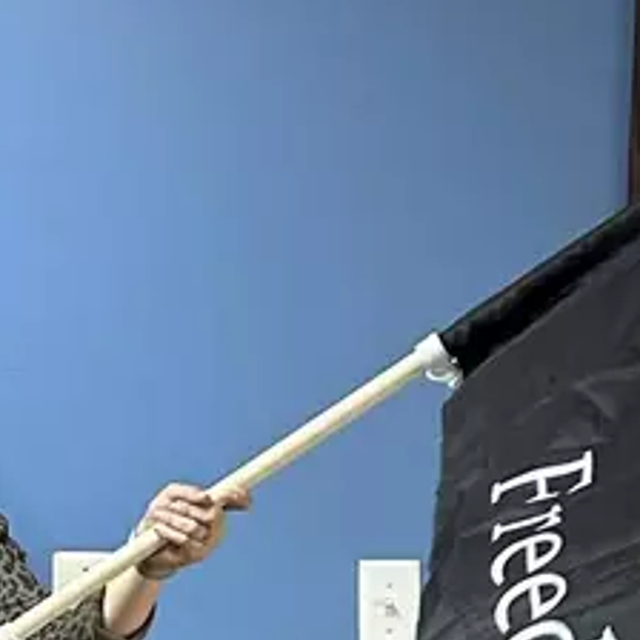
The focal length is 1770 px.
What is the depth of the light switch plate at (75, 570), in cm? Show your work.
Endpoints: (51, 553), (112, 553)
Actual span ~ 6.7 cm
Span in pixels = 112 - 51 = 61 px
Depth = focal length * actual span / span in pixels = 1770 * 6.7 / 61 = 194.4 cm
